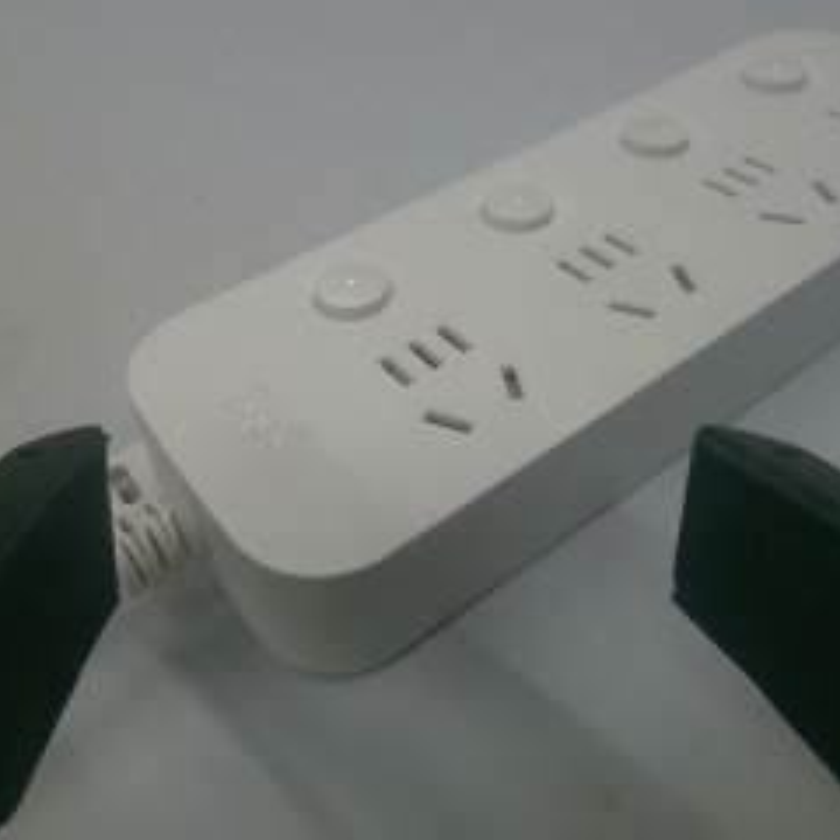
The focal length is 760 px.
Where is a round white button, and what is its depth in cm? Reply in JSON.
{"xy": [355, 288], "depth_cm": 14.1}
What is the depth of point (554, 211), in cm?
15.5
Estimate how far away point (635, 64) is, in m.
0.26
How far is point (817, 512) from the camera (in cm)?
7.4
